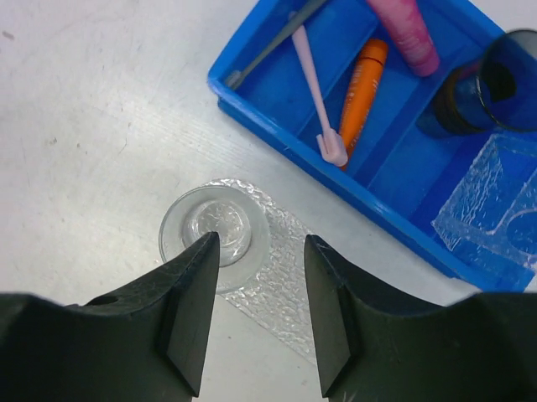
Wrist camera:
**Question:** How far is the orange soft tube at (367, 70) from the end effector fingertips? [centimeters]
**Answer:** 26.0 cm

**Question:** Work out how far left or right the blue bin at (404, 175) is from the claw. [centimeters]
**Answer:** 15.8 cm to the right

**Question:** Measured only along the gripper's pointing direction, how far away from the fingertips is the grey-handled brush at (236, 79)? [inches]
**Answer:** 7.4 in

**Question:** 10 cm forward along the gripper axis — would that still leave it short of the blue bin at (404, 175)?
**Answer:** yes

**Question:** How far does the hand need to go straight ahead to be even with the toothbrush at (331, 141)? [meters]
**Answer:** 0.133 m

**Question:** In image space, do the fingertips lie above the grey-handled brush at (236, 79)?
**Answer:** no

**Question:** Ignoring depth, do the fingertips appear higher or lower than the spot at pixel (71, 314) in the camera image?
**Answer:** higher

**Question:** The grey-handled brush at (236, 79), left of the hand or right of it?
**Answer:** left

